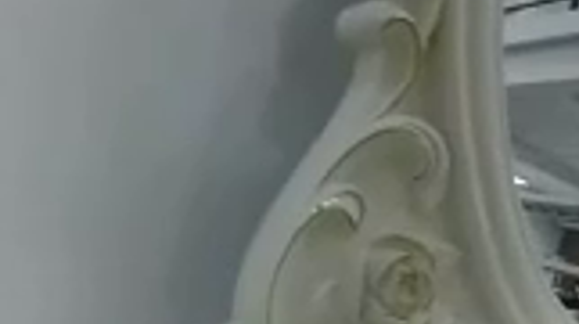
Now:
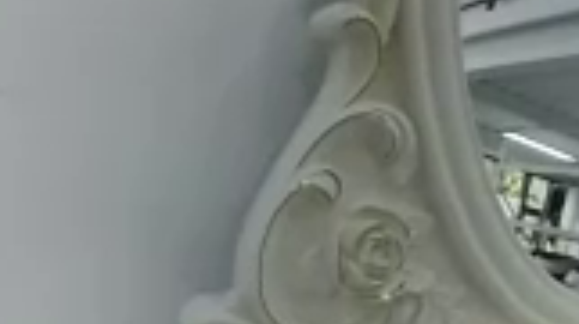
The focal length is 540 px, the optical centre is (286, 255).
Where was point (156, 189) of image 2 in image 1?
[142, 201]
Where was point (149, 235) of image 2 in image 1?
[131, 256]
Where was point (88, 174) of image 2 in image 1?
[62, 180]
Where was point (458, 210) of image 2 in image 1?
[486, 239]
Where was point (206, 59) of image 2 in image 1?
[209, 55]
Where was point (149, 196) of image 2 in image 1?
[133, 209]
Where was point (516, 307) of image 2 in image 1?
out of view
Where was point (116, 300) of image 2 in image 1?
out of view
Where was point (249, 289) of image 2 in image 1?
out of view
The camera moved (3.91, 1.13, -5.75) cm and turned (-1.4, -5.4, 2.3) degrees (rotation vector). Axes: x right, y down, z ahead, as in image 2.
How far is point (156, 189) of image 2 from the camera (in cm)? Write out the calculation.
Same point in image 1: (142, 201)
Lens distortion: small
Without the rotation = (142, 201) rotated by (1.4, 5.4, -2.3) degrees = (193, 194)
Parallax in x = 193 − 156 = 37 px
Pixels from centre = 193 − 286 = -93 px
Depth = (focal length × move right − pixels from centre × move ahead) / parallax = (540 × 3.91 − (-93) × (-5.75)) / 37 = (2111.4 − 534.75) / 37 = 1576.65 / 37 = 42.6 cm
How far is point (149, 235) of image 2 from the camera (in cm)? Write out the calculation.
Same point in image 1: (131, 256)
Lens distortion: small
Without the rotation = (131, 256) rotated by (1.4, 5.4, -2.3) degrees = (185, 248)
Parallax in x = 185 − 149 = 36 px
Pixels from centre = 185 − 286 = -101 px
Depth = (focal length × move right − pixels from centre × move ahead) / parallax = (540 × 3.91 − (-101) × (-5.75)) / 36 = (2111.4 − 580.75) / 36 = 1530.65 / 36 = 42.5 cm
